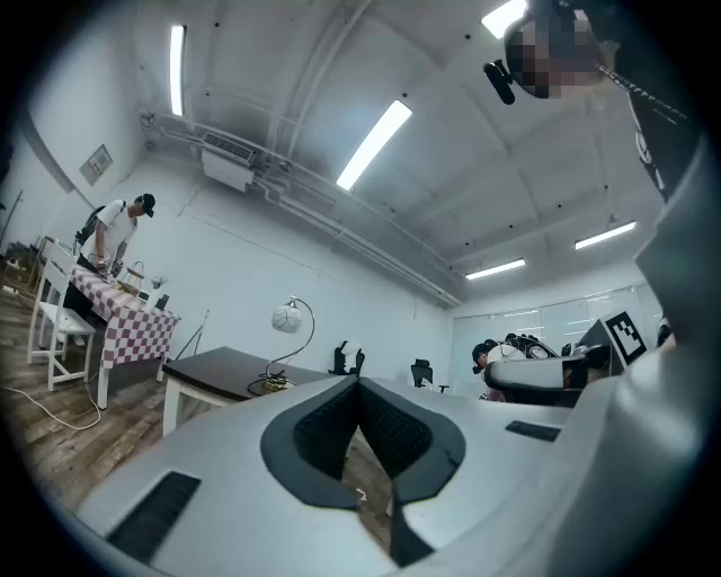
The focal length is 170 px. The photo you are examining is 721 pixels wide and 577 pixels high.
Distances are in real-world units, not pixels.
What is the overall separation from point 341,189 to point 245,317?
2168 mm

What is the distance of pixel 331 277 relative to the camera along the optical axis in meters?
2.872

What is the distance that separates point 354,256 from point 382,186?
134.6cm

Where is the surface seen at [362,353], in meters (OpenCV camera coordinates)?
(0.053, 1.064, 2.680)

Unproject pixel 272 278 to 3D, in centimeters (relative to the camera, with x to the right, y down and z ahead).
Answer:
(-128.6, -14.1, 235.8)

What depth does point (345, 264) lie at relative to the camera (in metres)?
3.056

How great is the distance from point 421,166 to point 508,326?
363.2 centimetres

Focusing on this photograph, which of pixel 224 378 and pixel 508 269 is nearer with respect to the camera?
pixel 224 378

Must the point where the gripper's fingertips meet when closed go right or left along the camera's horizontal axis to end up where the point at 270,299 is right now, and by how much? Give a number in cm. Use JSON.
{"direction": "left", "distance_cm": 128.2}

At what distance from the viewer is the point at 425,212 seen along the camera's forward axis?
2.864 meters

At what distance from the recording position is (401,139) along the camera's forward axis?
1.815 metres

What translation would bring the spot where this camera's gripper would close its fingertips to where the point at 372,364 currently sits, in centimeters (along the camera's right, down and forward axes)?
(23.5, 133.4, 282.4)

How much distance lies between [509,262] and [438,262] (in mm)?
1588

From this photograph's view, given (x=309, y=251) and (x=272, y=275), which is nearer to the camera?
(x=272, y=275)

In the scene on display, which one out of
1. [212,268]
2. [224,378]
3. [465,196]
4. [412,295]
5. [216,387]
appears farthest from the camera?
[412,295]

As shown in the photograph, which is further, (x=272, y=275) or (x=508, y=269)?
(x=508, y=269)

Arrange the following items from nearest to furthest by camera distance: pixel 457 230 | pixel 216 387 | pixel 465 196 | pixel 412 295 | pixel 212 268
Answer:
pixel 216 387, pixel 212 268, pixel 465 196, pixel 457 230, pixel 412 295

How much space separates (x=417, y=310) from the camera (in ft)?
12.568

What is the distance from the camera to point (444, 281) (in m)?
4.189

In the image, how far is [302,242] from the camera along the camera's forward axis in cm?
270.9

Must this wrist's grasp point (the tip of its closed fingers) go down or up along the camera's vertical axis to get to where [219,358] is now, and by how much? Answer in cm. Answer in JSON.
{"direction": "down", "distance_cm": 29.5}

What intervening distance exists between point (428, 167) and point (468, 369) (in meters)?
4.223

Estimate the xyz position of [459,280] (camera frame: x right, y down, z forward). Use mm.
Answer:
(2652, -223, 4128)

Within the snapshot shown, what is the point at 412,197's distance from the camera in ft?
8.772

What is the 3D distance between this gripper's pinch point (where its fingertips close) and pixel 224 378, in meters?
0.688

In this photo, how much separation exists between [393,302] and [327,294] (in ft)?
4.766

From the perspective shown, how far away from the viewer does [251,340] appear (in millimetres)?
2064
